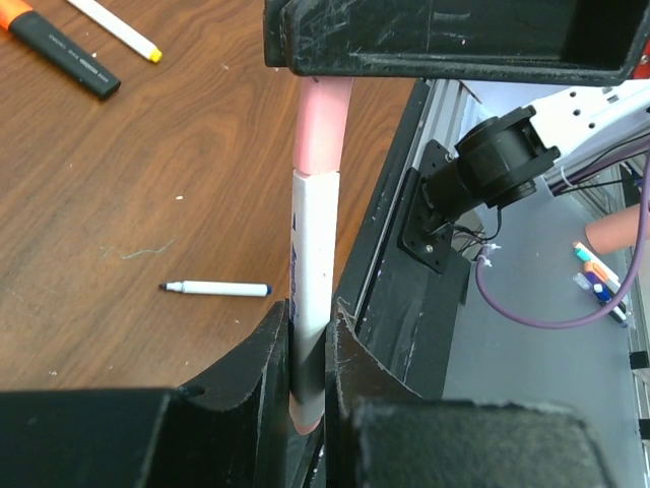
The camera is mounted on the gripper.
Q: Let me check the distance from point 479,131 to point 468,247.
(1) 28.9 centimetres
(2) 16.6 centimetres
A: 2
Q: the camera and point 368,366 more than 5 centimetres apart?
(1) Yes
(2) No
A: 1
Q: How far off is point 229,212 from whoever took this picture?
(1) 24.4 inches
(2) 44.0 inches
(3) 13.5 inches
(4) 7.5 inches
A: 3
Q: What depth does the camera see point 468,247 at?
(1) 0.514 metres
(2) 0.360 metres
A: 1
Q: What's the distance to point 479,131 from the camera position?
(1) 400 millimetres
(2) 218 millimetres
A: 1
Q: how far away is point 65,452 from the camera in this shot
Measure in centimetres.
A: 3.1 centimetres
